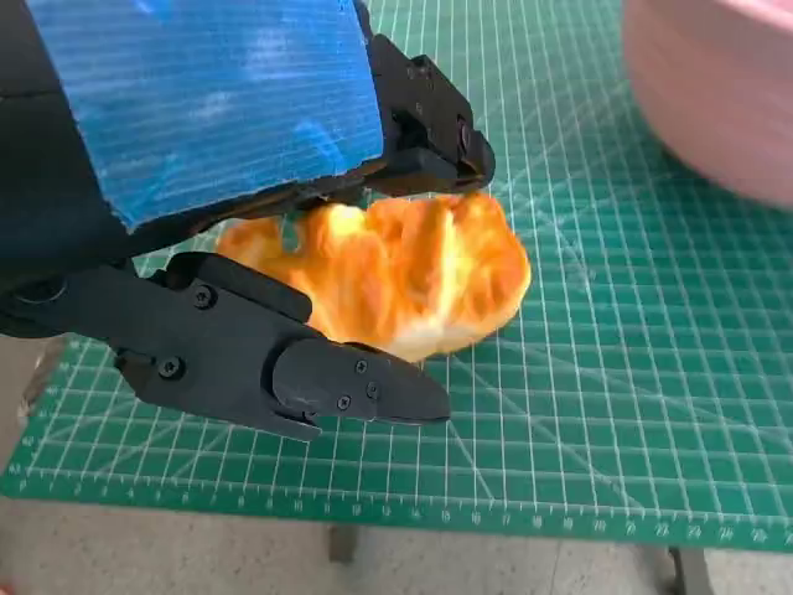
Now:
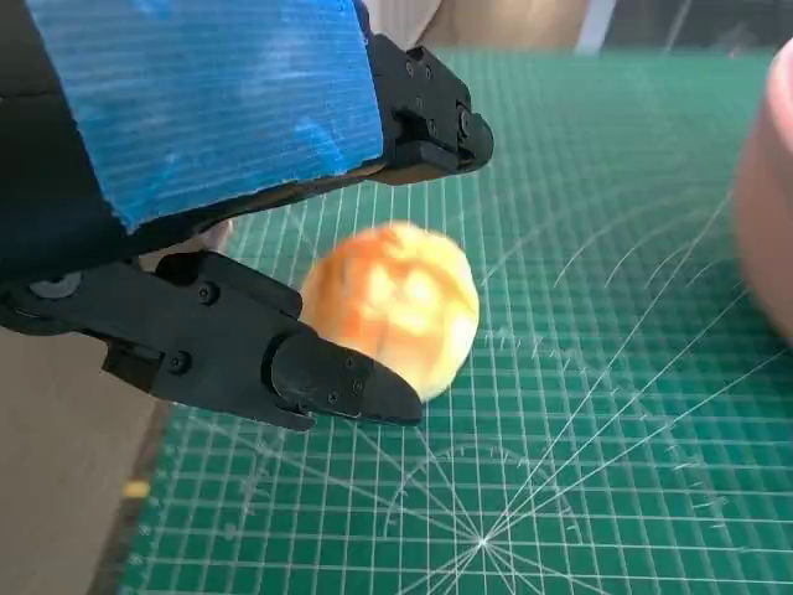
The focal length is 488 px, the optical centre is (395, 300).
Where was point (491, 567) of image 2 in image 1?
hidden
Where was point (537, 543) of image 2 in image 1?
hidden
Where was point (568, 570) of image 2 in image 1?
hidden
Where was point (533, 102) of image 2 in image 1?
out of view
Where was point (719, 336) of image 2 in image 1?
[618, 160]
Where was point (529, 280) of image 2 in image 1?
hidden
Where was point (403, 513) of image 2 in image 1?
hidden
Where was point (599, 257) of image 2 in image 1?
[522, 103]
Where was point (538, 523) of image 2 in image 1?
hidden
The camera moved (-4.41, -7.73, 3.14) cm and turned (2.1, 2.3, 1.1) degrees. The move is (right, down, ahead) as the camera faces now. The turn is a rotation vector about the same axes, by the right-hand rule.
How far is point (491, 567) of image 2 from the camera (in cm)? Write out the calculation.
In image 1: hidden, so can't triangulate
Depth by eye ~ 16.2 cm
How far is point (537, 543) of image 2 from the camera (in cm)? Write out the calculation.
In image 1: hidden, so can't triangulate
Depth by eye ~ 16.6 cm
